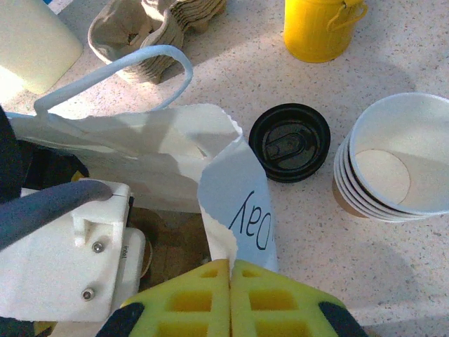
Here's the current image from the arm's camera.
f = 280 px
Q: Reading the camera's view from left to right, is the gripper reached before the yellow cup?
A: Yes
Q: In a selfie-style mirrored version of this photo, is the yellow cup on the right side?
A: No
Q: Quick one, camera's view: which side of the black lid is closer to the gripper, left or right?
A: Left
